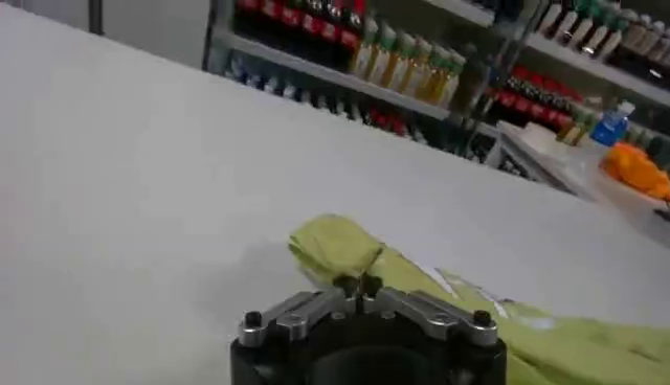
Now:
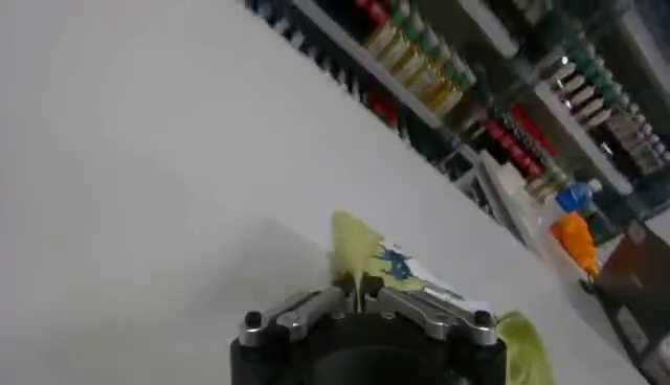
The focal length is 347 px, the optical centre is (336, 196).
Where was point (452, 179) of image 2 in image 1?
[482, 159]
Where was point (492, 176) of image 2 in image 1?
[517, 141]
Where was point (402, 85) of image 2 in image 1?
[396, 91]
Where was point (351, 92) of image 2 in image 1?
[351, 118]
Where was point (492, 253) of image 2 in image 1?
[526, 210]
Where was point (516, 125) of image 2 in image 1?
[526, 84]
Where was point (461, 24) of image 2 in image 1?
[432, 17]
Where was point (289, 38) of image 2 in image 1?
[281, 93]
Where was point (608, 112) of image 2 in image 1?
[618, 33]
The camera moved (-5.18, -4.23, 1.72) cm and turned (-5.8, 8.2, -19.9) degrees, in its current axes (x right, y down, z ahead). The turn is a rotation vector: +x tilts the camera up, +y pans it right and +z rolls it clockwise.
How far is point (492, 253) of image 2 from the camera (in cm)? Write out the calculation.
Match in image 1: (526, 210)
Lens distortion: small
Without the rotation = (526, 210) rotated by (5.8, -8.2, 19.9) degrees = (457, 227)
Parallax in x = 457 - 492 = -35 px
Pixels from centre = 457 - 336 = 121 px
Depth = (focal length · move right - pixels from centre · move ahead) / parallax = (347 · (-5.18) - 121 · 1.72) / (-35) = (-1797.46 - 208.12) / (-35) = -2005.58 / (-35) = 57.3 cm
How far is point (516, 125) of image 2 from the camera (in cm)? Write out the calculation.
Match in image 1: (526, 84)
Lens distortion: small
Without the rotation = (526, 84) rotated by (5.8, -8.2, 19.9) degrees = (501, 115)
Parallax in x = 501 - 516 = -15 px
Pixels from centre = 501 - 336 = 165 px
Depth = (focal length · move right - pixels from centre · move ahead) / parallax = (347 · (-5.18) - 165 · 1.72) / (-15) = (-1797.46 - 283.8) / (-15) = -2081.26 / (-15) = 138.8 cm
